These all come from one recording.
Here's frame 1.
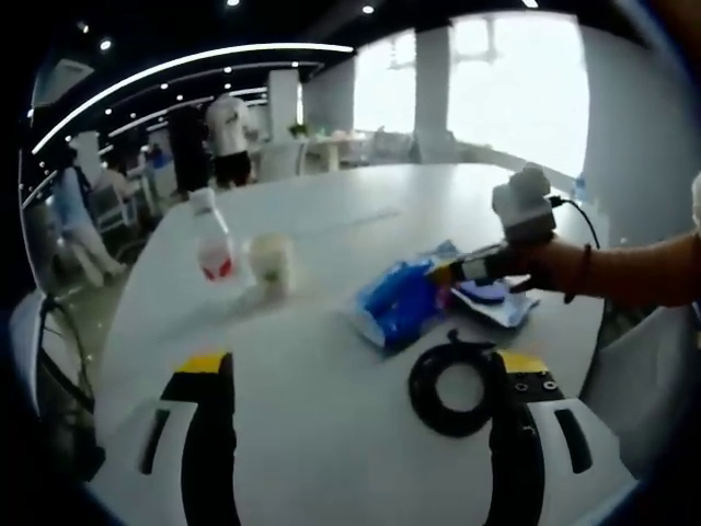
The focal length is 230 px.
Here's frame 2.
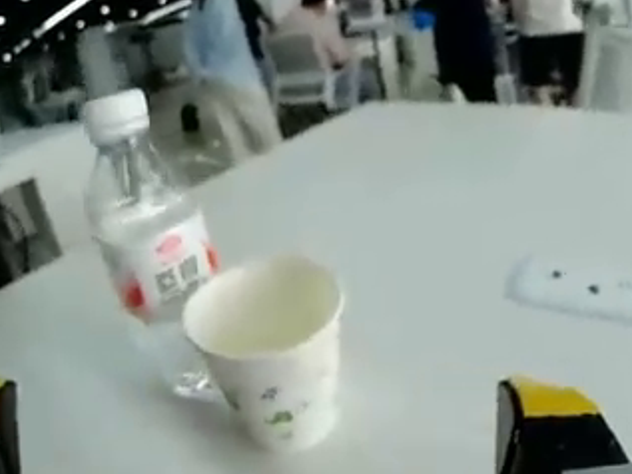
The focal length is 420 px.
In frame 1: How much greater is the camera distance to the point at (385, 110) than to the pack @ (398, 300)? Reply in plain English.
From the camera, the point at (385, 110) is more distant than the pack @ (398, 300) by 303.0cm.
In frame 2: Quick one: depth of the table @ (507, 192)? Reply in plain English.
The table @ (507, 192) appears at a camera distance of 42.1cm.
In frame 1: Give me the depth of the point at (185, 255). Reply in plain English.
The point at (185, 255) lies at roughly 42.5cm from the camera.
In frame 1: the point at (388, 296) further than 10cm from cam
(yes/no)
yes
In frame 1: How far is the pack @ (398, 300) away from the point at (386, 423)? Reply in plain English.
distance from the pack @ (398, 300) to the point at (386, 423) is roughly 15.0cm
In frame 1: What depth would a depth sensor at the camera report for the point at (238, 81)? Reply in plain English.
The depth of the point at (238, 81) is 393.2cm.
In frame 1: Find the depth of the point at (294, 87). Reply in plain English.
Along the camera's viewing axis, the point at (294, 87) is 437.2cm out.
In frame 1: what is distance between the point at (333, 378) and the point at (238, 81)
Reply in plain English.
Measured in 3D, the distance from the point at (333, 378) to the point at (238, 81) is 652.9cm.
